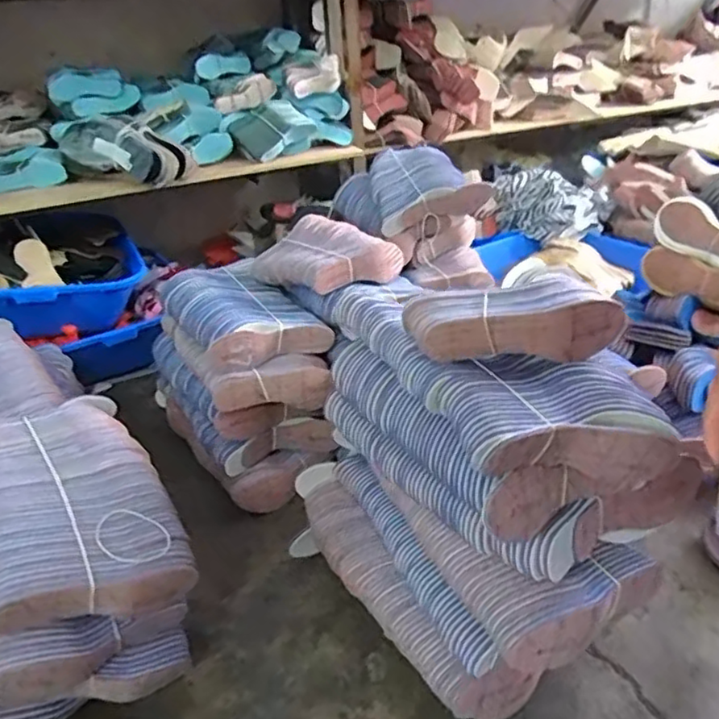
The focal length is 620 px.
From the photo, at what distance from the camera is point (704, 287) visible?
4.164ft

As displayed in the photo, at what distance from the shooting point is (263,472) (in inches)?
46.99

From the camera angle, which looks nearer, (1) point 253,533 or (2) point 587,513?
(2) point 587,513

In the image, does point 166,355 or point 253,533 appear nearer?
point 253,533

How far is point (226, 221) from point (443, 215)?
2.920ft

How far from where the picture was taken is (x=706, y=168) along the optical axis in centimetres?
185.5

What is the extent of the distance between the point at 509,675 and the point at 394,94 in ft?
5.739

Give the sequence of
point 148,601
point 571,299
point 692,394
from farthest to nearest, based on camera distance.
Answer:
point 692,394
point 148,601
point 571,299

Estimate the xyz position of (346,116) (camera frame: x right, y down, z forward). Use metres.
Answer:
(-0.038, -0.703, 1.788)

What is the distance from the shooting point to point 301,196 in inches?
87.84

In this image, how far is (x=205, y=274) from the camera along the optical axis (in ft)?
4.339

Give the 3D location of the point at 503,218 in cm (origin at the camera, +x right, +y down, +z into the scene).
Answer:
(45.0, -44.3, 193.6)

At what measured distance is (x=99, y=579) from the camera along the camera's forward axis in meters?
0.709

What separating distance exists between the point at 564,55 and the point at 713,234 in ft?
4.844

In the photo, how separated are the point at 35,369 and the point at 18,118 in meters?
0.886

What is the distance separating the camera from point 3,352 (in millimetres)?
1250

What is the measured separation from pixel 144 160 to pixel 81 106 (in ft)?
1.129

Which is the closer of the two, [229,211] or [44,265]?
[44,265]

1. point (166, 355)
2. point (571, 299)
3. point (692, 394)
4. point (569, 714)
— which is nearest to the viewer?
point (571, 299)

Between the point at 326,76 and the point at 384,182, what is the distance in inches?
17.71

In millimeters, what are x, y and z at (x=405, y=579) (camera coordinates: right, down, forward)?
(61, 289, 823)

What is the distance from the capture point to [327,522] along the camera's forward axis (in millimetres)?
972

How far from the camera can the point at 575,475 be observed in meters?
0.706
